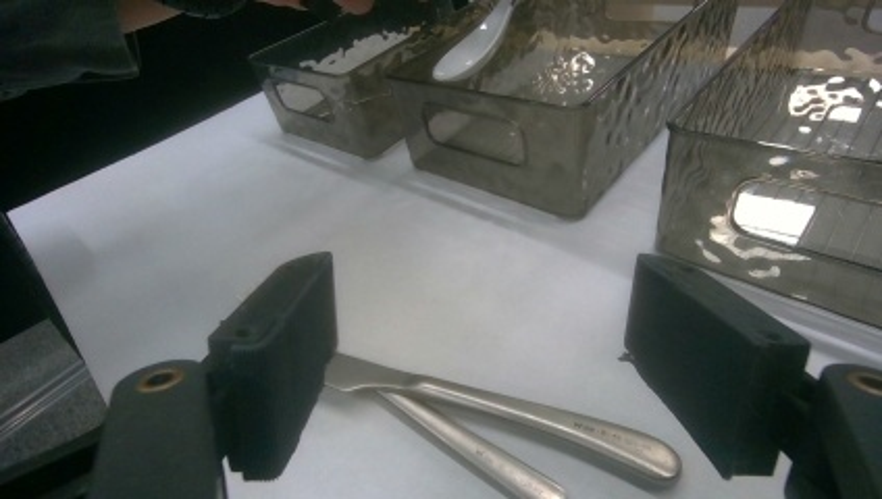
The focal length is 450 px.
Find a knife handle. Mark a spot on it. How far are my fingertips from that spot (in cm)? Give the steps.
Where the fingertips would meet: at (475, 284), depth: about 11.2 cm
Knife handle: at (635, 450), depth: about 17.1 cm
Ahead = object depth - fingertip depth = 17.1 - 11.2 = 5.9 cm
Right of the fingertips: about 6.6 cm
Down from the fingertips: about 6.8 cm
Distance = sqrt(ahead^2 + right^2 + down^2) = sqrt(5.9^2 + 6.6^2 + 6.8^2) = 11.2 cm
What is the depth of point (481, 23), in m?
0.32
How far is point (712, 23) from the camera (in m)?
0.33
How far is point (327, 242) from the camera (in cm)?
31.5
